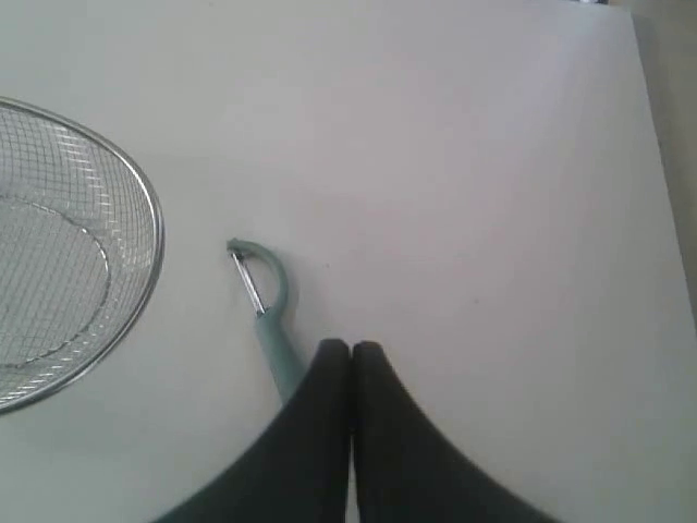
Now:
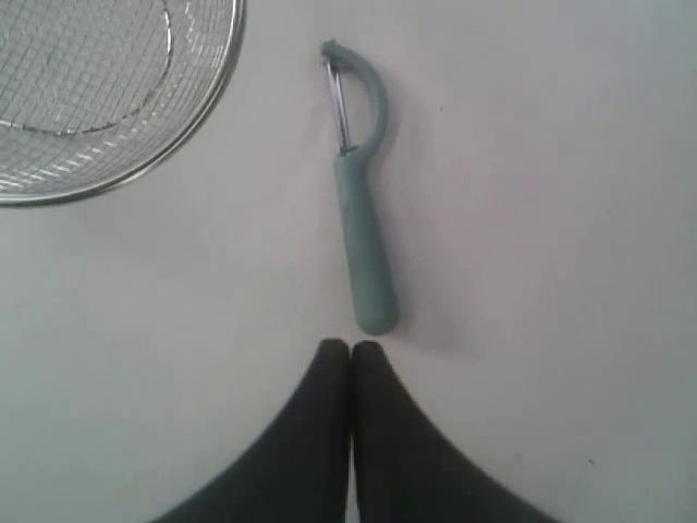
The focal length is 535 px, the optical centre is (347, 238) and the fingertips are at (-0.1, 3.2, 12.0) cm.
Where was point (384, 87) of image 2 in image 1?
[281, 261]
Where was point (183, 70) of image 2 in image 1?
[121, 287]
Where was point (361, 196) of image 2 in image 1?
[281, 344]
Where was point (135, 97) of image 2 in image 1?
[84, 318]
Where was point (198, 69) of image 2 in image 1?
[133, 281]
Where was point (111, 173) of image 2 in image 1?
[63, 376]
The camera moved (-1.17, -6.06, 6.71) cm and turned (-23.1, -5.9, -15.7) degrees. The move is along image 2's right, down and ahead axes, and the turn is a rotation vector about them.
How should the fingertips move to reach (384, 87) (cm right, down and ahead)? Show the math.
Match in image 1: (281, 261)
Lens distortion: small
With the camera's turn undone = (281, 261) rotated by (23.1, 5.9, 15.7) degrees = (361, 27)
Disparity in y = 27 − 87 = -60 px
Pixels from centre = 27 − 238 = -211 px
Depth = (focal length × move down − pixels from centre × move ahead) / disparity = (535 × (-6.06) − (-211) × 6.71) / (-60) = (-3242.1 − (-1415.81)) / (-60) = -1826.29 / (-60) = 30.4 cm
Right of the camera = (x − centre x) × depth / focal length = (384 − 347) × 30.4 / 535 = 2.1 cm
Down from the camera = (y − centre y) × depth / focal length = (87 − 238) × 30.4 / 535 = -8.6 cm
Offset = (right, down, depth) − fingertips = (2.1, -8.6, 30.4) − (-0.1, 3.2, 12.0) = (2.2, -11.8, 18.4) cm
Between the fingers? no
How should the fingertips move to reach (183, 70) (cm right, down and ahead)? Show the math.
Match in image 1: (121, 287)
Lens distortion: small
With the camera's turn undone = (121, 287) rotated by (23.1, 5.9, 15.7) degrees = (196, 11)
Disparity in y = 11 − 70 = -59 px
Pixels from centre = 11 − 238 = -227 px
Depth = (focal length × move down − pixels from centre × move ahead) / disparity = (535 × (-6.06) − (-227) × 6.71) / (-59) = (-3242.1 − (-1523.17)) / (-59) = -1718.93 / (-59) = 29.1 cm
Right of the camera = (x − centre x) × depth / focal length = (183 − 347) × 29.1 / 535 = -8.9 cm
Down from the camera = (y − centre y) × depth / focal length = (70 − 238) × 29.1 / 535 = -9.1 cm
Offset = (right, down, depth) − fingertips = (-8.9, -9.1, 29.1) − (-0.1, 3.2, 12.0) = (-8.8, -12.3, 17.1) cm
Between the fingers? no
